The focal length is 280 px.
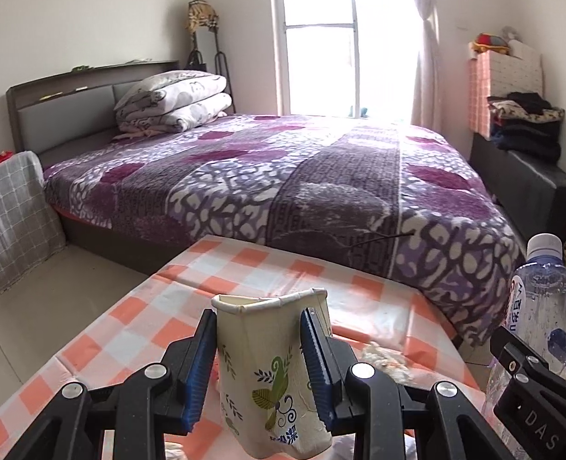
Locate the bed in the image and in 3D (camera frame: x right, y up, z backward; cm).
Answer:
(311, 173), at (7.1, 13.6, -68.2)

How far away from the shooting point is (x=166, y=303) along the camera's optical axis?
1.404ft

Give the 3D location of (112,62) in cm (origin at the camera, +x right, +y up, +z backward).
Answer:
(-119.1, 125.0, -152.9)

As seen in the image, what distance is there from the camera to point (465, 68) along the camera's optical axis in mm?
1699

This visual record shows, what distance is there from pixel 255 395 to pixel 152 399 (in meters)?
0.06

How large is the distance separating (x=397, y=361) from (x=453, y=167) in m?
0.73

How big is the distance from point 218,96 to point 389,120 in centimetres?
149.6

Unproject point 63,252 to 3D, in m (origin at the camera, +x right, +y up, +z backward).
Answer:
(-1.034, -0.090, -1.055)

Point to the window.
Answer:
(339, 30)

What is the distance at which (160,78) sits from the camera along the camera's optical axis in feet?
4.71

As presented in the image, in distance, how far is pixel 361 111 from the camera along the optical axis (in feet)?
7.78

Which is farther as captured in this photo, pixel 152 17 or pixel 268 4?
pixel 268 4

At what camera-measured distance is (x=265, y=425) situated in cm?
10.6

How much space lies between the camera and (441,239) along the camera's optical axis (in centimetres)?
47.3

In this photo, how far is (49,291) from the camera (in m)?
0.82

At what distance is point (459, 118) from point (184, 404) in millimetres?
2606

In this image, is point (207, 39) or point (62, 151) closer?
point (62, 151)

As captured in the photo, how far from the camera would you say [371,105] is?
2.33 m

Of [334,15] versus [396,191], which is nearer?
[396,191]
